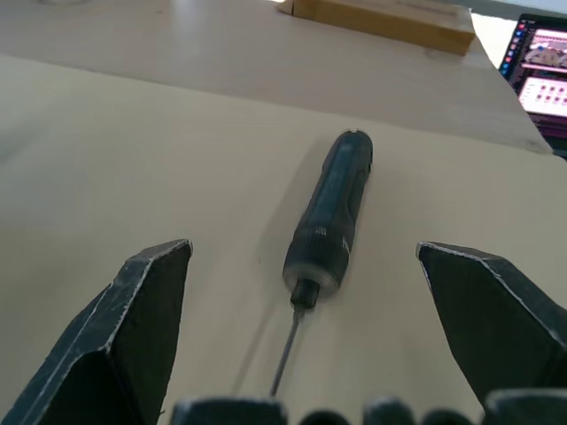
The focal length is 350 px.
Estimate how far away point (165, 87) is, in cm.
35.7
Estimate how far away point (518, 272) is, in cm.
7.2
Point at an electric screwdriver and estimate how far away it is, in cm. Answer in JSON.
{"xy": [332, 213], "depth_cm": 20.9}
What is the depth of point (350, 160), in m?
0.254
